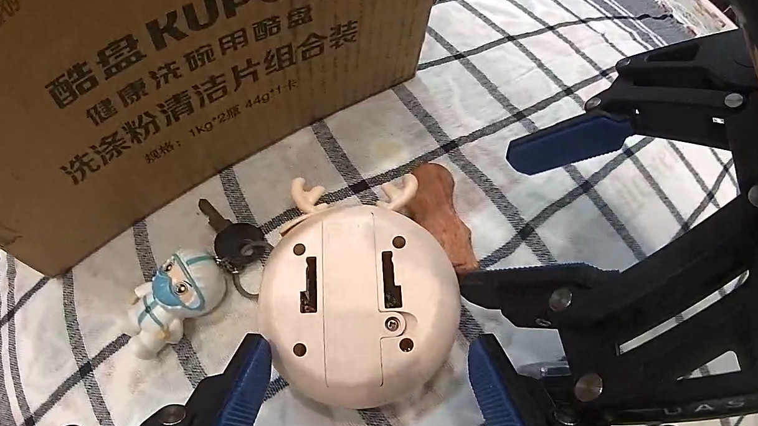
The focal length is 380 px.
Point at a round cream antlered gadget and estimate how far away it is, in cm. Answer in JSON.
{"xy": [359, 303], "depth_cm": 11.7}
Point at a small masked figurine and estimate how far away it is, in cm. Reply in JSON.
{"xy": [172, 303], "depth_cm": 12.6}
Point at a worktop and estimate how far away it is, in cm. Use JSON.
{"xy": [530, 26], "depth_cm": 24.1}
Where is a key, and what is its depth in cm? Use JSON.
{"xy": [231, 235], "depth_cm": 15.7}
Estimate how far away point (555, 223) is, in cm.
17.1
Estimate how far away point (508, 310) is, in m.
0.113
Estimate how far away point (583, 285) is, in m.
0.089
